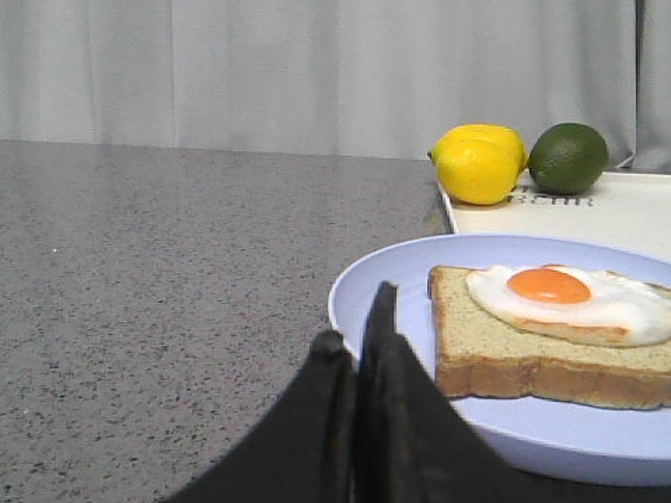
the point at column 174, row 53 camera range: 29.5 inches
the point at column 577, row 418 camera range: 11.5 inches
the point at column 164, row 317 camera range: 15.2 inches
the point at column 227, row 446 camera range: 11.0 inches
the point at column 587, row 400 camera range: 11.7 inches
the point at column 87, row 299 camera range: 15.9 inches
